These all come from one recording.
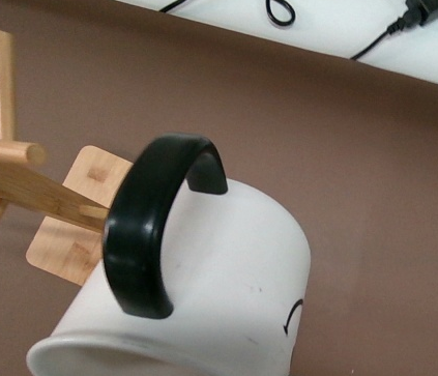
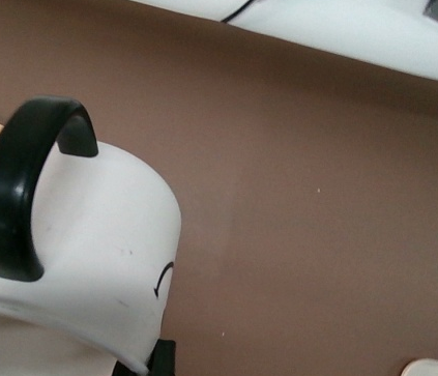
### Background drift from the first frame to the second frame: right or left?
Left.

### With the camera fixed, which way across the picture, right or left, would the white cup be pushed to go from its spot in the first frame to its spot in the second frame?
Left.

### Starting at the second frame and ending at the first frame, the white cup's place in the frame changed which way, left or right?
Right.

